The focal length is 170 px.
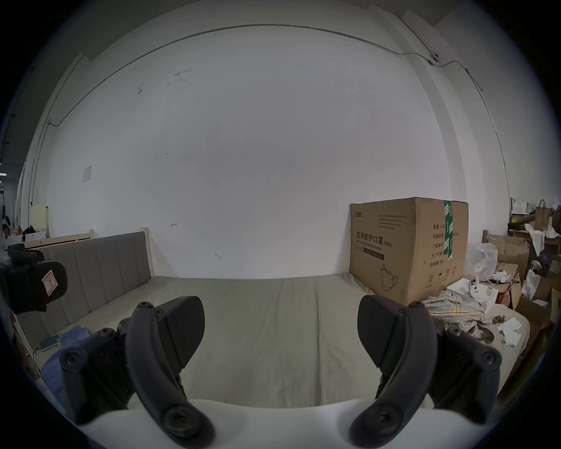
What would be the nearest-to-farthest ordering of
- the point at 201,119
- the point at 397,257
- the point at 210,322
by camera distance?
the point at 210,322
the point at 397,257
the point at 201,119

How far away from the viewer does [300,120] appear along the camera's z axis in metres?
1.039

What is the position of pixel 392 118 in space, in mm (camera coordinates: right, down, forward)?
(1000, -947, 1055)

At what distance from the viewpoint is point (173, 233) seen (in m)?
1.029

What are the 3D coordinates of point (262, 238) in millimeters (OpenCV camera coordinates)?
(-115, 87, 1076)

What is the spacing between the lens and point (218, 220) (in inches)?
41.31

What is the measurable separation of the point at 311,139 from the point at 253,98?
0.560 meters

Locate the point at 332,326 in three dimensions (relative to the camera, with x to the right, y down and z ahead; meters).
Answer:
(0.197, 0.385, 0.533)

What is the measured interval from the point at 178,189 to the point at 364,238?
4.197 feet

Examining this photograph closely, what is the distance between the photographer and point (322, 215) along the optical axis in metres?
1.093

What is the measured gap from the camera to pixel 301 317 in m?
0.613

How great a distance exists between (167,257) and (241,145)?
0.973 metres

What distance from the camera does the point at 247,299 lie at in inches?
30.73

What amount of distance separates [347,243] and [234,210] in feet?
2.660

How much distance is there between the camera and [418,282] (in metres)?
0.514

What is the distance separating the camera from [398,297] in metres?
0.570

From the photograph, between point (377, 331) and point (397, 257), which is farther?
point (397, 257)

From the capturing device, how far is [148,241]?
99.9cm

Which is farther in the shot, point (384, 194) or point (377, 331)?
point (384, 194)

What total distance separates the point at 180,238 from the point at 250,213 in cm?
53.8

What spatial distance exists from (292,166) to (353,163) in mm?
458

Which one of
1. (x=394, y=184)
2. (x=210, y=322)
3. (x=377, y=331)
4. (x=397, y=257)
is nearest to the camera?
(x=377, y=331)

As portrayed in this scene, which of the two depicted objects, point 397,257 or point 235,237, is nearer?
point 397,257
